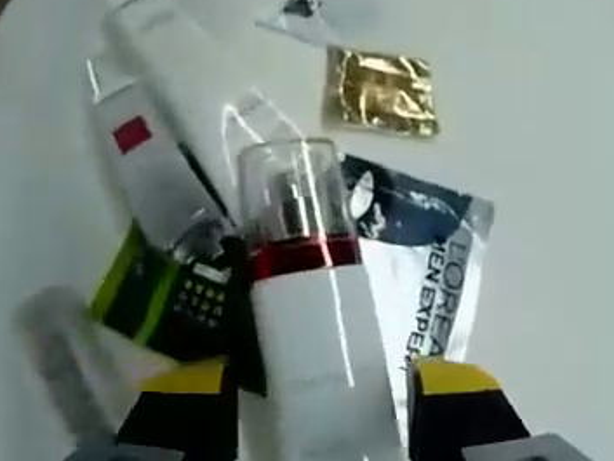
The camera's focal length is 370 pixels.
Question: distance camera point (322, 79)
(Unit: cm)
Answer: 19.9 cm.

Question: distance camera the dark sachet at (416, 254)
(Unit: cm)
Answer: 16.2 cm.

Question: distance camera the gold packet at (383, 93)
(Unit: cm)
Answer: 19.8 cm.

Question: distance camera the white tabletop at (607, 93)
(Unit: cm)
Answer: 23.5 cm.

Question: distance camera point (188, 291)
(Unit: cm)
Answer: 14.8 cm.

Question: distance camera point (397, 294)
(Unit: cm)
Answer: 15.5 cm.

